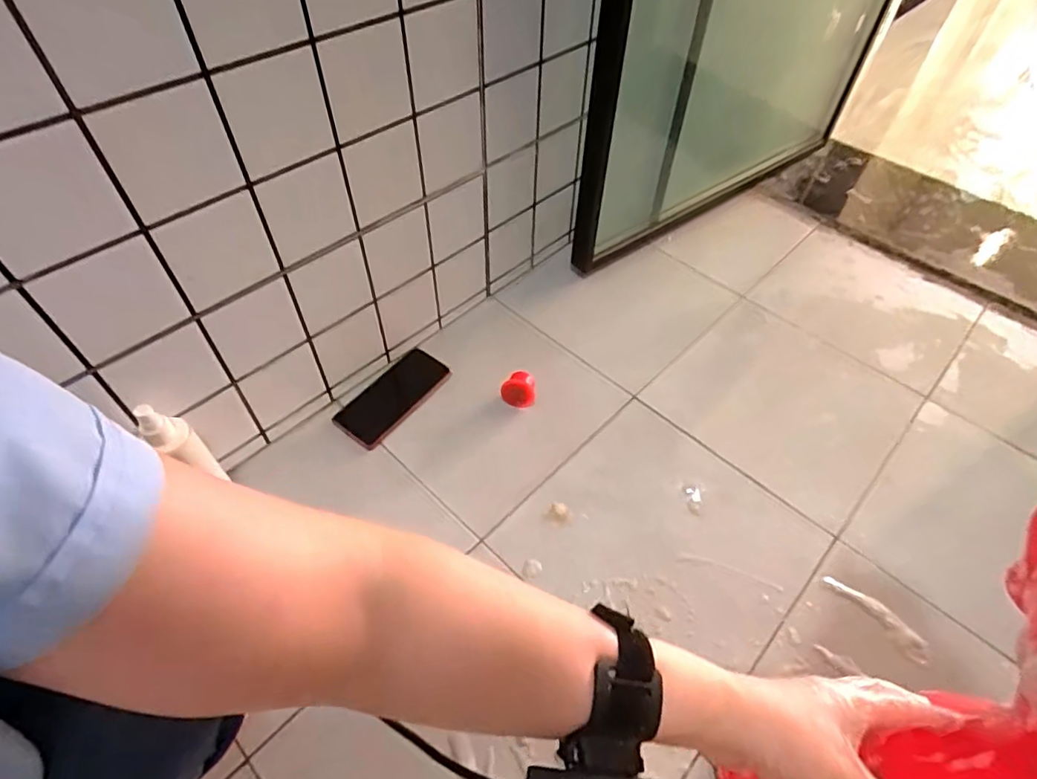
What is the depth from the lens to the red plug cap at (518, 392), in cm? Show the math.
Edges: (520, 369), (520, 409)
Real size across the view ≈ 5.5 cm
Apparent size = 409 − 369 = 40 px
Focal length ≈ 560 px
Depth = focal length × real size ÷ apparent size = 560 × 5.5 ÷ 40 = 77.0 cm
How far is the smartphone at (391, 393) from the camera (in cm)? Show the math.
Edges: (350, 436), (433, 357)
Real size across the view ≈ 15.7 cm
Apparent size = √((433 − 350)² + (436 − 357)²) = 115 px
Depth = focal length × real size ÷ apparent size = 560 × 15.7 ÷ 115 = 76.5 cm
